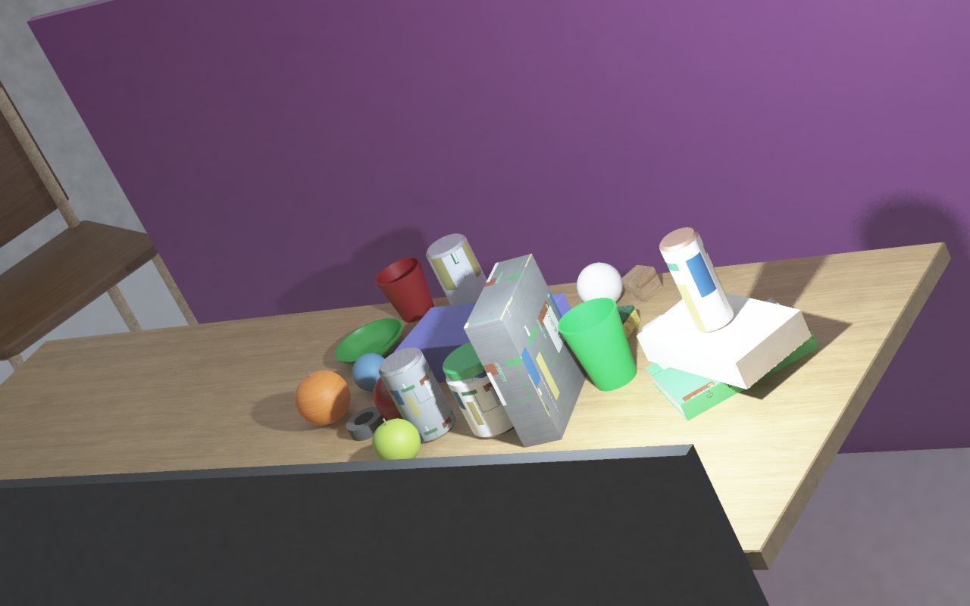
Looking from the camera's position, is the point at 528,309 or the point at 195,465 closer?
the point at 528,309

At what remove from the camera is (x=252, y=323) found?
145.67 inches

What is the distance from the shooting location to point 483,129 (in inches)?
145.30

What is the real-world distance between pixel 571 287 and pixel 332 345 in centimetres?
42.7

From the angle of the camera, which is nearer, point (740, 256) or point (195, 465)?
point (195, 465)

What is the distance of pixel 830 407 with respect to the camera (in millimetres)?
2697

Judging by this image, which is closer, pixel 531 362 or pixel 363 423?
pixel 531 362

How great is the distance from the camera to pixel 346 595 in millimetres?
2836

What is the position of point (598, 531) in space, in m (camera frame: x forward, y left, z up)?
(2.522, -0.130, -0.262)

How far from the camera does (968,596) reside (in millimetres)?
3261

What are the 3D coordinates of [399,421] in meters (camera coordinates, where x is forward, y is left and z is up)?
(3.026, 0.117, -0.163)

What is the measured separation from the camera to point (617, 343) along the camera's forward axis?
115.62 inches

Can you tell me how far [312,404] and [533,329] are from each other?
44.5cm

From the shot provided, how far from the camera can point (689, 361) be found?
2.842 meters

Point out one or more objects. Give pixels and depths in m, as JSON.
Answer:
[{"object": "bowl", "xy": [370, 340], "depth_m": 3.421}, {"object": "can", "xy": [417, 393], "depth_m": 3.027}]

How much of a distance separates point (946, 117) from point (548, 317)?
713 mm

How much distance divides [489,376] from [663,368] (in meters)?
0.231

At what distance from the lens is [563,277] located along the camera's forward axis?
380.6cm
